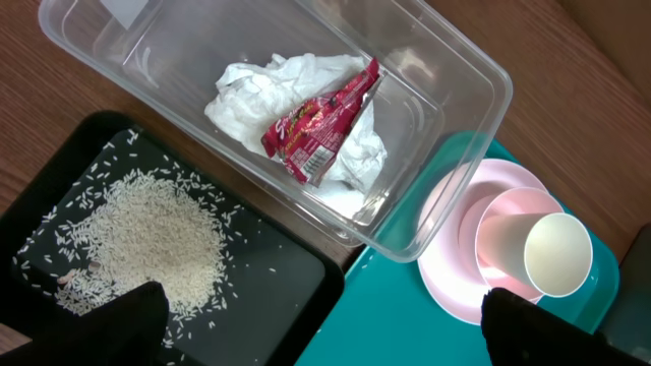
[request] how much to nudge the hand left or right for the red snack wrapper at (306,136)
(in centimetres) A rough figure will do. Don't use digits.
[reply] Left: two centimetres
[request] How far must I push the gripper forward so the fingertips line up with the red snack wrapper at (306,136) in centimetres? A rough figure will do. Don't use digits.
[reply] Twenty-two centimetres
